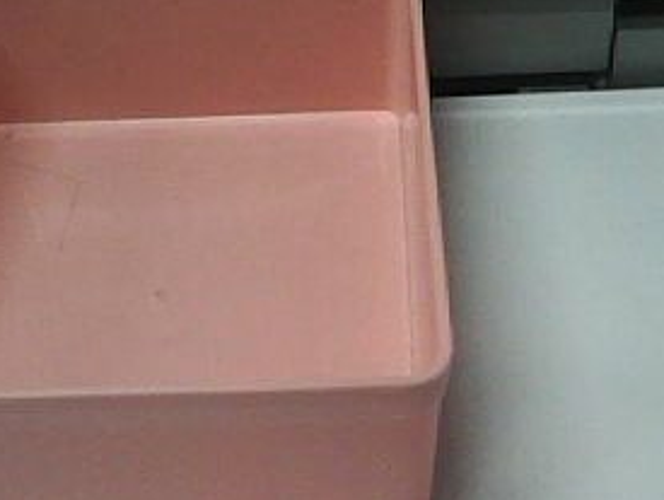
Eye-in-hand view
### What distance is the point at 278,392 from the camera at?
(A) 7.7 centimetres
(B) 3.7 centimetres
(C) 33.6 centimetres
(D) 16.1 centimetres
C

### Depth of the point at 97,479 from the viewer?
(A) 36.2 centimetres
(B) 68.2 centimetres
A

### Which one's further back, the point at 370,49 or the point at 175,317?
(A) the point at 175,317
(B) the point at 370,49
B

### Estimate depth: the point at 404,472.
(A) 72.7 centimetres
(B) 36.1 centimetres
B

### For the point at 322,64 and the point at 305,467, which is farther from the camera?
(A) the point at 322,64
(B) the point at 305,467
A

### I want to know how far the point at 322,64 is from the point at 404,472.
(A) 16.0 centimetres
(B) 8.4 centimetres
(C) 30.4 centimetres
C

